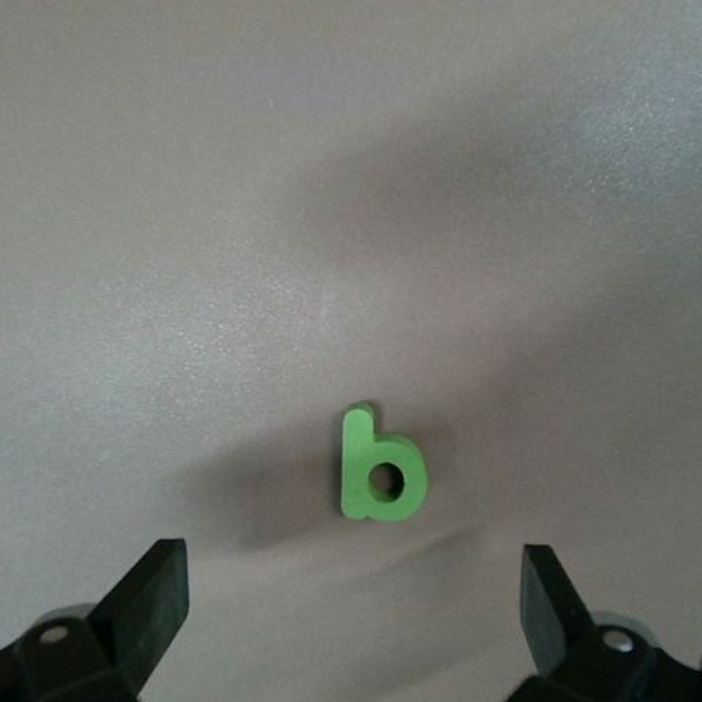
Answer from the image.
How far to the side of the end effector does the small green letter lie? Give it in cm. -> Right by 0.4cm
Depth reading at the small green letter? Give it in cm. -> 15.4cm
